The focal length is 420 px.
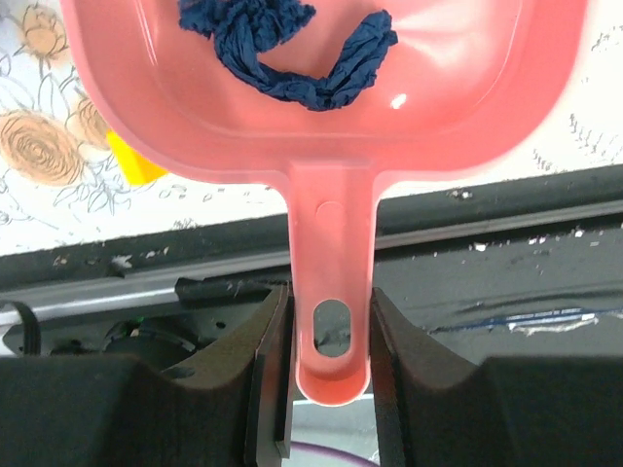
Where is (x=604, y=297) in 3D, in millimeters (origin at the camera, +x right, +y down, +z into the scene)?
(169, 37, 230)

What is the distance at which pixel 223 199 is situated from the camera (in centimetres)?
21.2

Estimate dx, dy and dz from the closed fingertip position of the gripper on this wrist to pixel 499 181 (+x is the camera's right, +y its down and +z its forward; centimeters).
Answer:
(8.3, -4.5, 4.6)

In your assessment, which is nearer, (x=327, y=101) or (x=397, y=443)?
(x=397, y=443)

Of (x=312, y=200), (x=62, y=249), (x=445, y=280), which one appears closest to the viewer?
(x=312, y=200)

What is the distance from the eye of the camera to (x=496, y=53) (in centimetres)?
13.4

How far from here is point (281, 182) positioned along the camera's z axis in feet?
0.383

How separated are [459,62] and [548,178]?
89 millimetres

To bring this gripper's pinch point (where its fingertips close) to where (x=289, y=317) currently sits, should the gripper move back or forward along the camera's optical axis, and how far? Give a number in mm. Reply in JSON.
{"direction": "back", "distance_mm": 28}

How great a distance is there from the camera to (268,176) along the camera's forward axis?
0.117 m

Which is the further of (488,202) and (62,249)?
(62,249)

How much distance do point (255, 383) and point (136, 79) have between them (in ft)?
0.331

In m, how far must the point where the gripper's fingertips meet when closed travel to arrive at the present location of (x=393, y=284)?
0.097

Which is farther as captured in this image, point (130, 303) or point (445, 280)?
point (130, 303)

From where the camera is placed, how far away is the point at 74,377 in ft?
0.114

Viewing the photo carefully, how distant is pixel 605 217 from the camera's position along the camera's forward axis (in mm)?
202

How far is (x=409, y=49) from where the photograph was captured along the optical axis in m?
0.140

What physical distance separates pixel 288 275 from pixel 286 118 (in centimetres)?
11.7

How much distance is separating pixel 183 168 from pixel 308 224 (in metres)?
0.038

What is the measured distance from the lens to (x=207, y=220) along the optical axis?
0.220 metres

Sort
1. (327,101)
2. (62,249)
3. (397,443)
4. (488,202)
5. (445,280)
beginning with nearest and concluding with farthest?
(397,443), (327,101), (488,202), (445,280), (62,249)

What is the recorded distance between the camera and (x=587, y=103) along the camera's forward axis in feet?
0.553

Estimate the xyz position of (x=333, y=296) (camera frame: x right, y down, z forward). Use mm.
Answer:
(7, 19, 128)

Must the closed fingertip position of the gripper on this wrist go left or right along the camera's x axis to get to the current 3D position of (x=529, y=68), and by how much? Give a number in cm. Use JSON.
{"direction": "right", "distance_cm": 6.0}

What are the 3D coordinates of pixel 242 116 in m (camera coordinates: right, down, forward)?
(-0.024, -0.041, 0.147)

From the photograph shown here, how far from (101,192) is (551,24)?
20.5 cm

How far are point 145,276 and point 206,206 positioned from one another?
0.082 m
